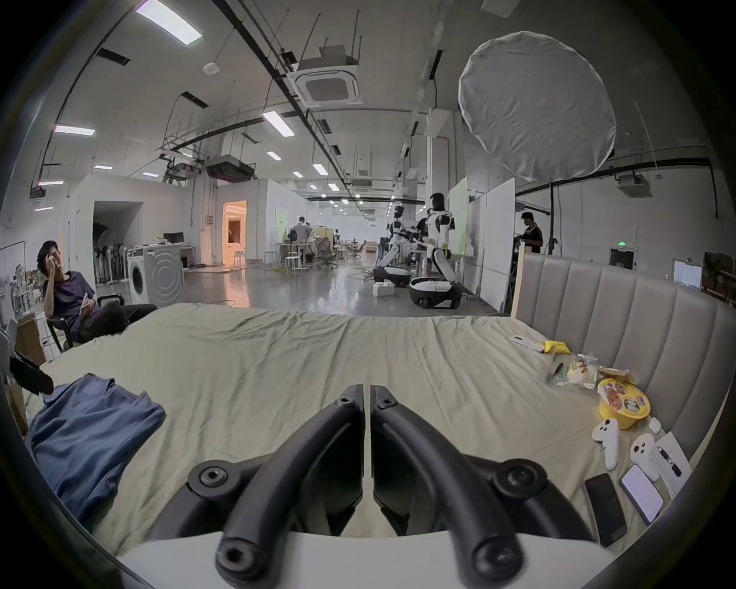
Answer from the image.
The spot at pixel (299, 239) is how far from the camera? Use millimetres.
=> 5929 mm.
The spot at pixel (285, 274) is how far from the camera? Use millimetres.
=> 5154 mm.
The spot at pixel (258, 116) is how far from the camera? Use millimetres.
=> 3570 mm.
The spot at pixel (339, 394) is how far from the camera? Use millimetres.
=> 455 mm.
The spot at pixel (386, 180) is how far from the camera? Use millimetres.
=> 6928 mm.
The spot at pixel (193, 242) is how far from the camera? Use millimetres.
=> 5450 mm.
